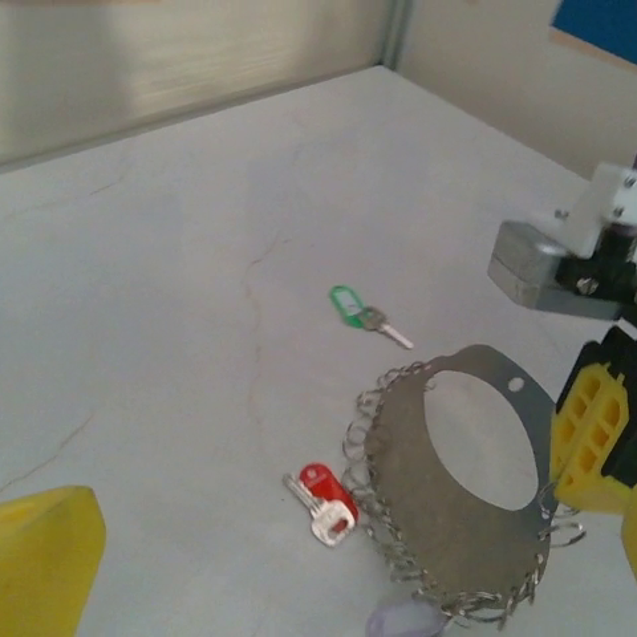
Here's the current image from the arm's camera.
Would you say the glossy red plastic tag at (321, 487) is left or right of the gripper? Use a full sentence. Relative to the end effector, the glossy red plastic tag at (321, 487) falls on the left.
Tell the distance of the fingers tips to the small silver metal key at (374, 320). I need it in inches. Use a full sentence. From the fingertips, the distance to the small silver metal key at (374, 320) comes to 13.7 inches.
